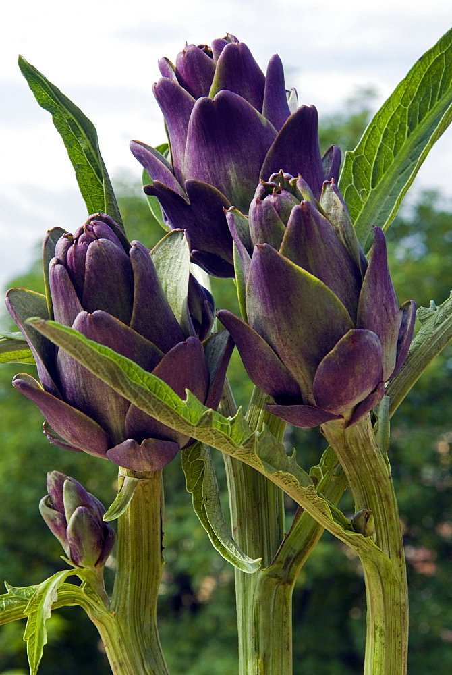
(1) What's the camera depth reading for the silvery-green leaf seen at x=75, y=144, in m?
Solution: Approx. 0.479 m.
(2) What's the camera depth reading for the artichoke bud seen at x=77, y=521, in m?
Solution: Approx. 0.466 m.
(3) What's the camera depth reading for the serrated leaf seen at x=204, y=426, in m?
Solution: Approx. 0.376 m.
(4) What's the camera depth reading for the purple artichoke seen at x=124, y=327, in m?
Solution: Approx. 0.393 m.
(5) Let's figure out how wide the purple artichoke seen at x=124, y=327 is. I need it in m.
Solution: Approx. 0.094 m.
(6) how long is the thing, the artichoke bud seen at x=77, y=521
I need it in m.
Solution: Approx. 0.047 m.
